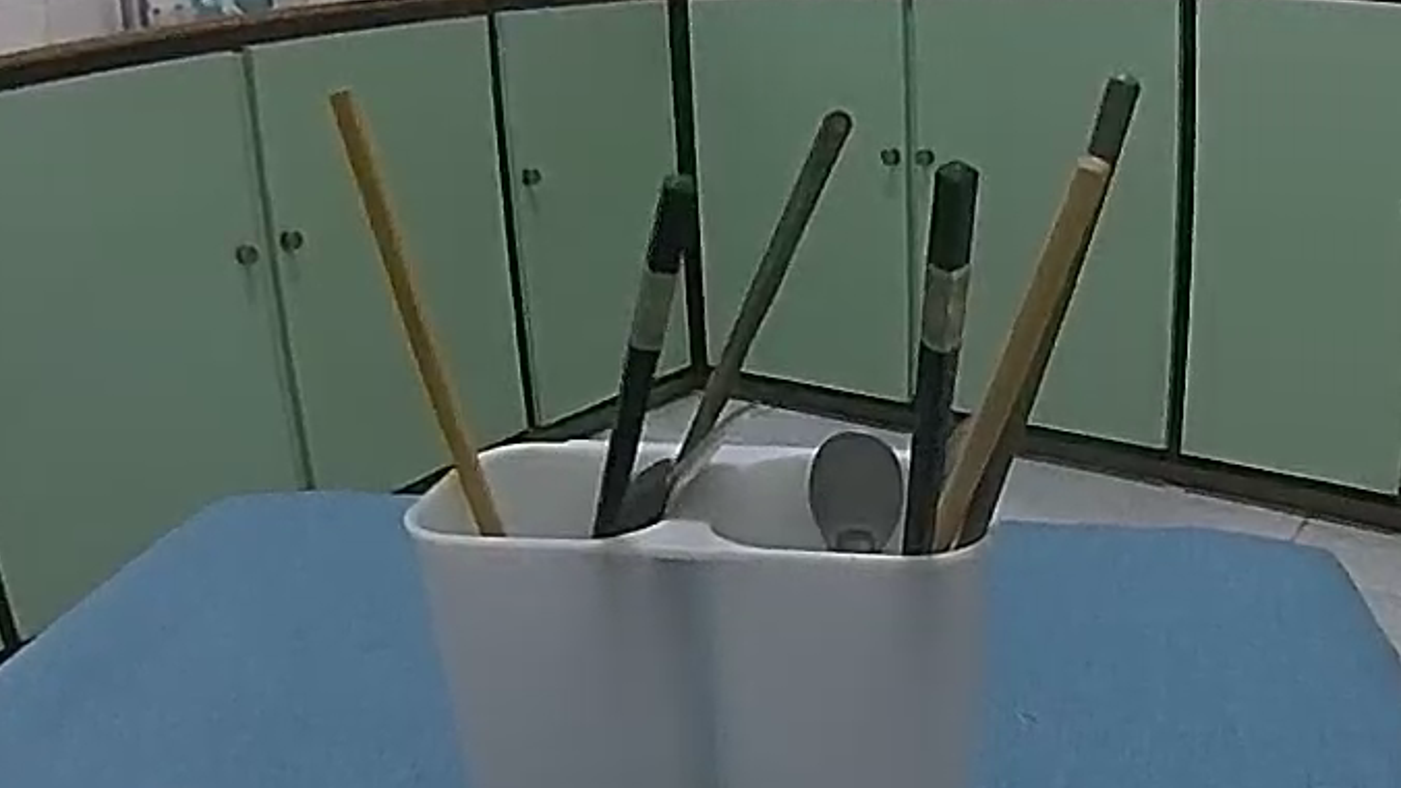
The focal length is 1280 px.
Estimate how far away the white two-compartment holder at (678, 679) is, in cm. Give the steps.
True size ≈ 14.3 cm
Edges: (446, 678), (978, 700)
Apparent size = sqrt((978 - 446)^2 + (700 - 678)^2) = 532 px
Depth = focal length * true size / apparent size = 1280 * 14.3 / 532 = 34.4 cm
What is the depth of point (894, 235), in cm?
212.3
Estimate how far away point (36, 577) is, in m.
1.469
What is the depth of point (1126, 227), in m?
1.847
